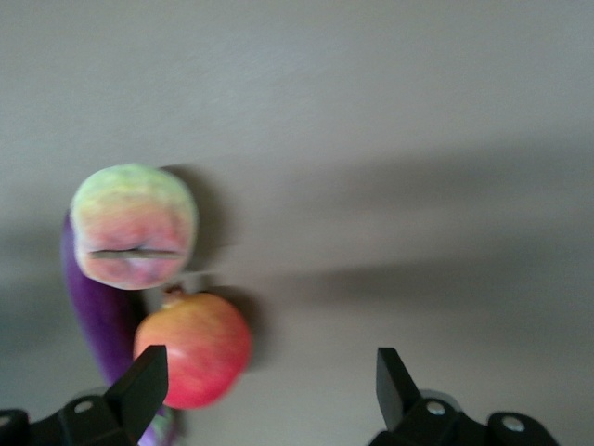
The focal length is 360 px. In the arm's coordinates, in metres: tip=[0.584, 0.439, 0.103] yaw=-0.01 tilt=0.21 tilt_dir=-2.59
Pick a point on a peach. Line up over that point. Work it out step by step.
Peach: at (133, 211)
Spot straight below the gripper: (308, 271)
Error right in the image ~ -0.090 m
Error up in the image ~ 0.058 m
Image right, in the arm's axes = (cos(yaw), sin(yaw)) = (cos(-0.01), sin(-0.01)) = (1.000, -0.010)
Image up, in the arm's axes = (-sin(yaw), cos(yaw)) = (0.010, 1.000)
Move = error right * image right + error up * image up = -0.090 * (1.000, -0.010) + 0.058 * (0.010, 1.000) = (-0.089, 0.059) m
New position = tip + move = (0.584, 0.439) + (-0.089, 0.059) = (0.495, 0.498) m
Distance to move = sqrt((-0.089)**2 + 0.059**2) = 0.107 m
Lined up already (within 0.02 m)? 0.107 >= 0.02, so no
